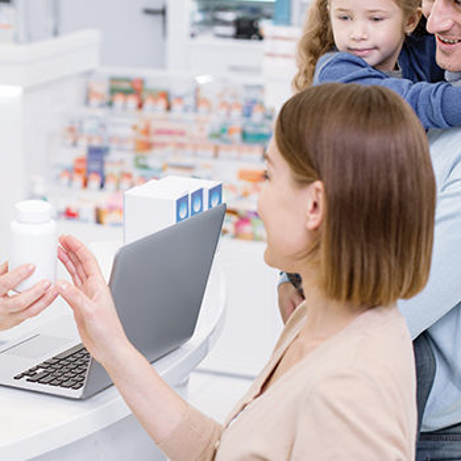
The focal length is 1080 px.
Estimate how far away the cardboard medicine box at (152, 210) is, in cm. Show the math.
Opposite edges: (122, 224), (190, 196)
Physical span ≈ 14.7 cm
Apparent span = √((190 − 122)² + (224 − 196)²) = 74 px
Distance from the camera = focal length × physical span ÷ apparent span = 1080 × 14.7 ÷ 74 = 214.5 cm
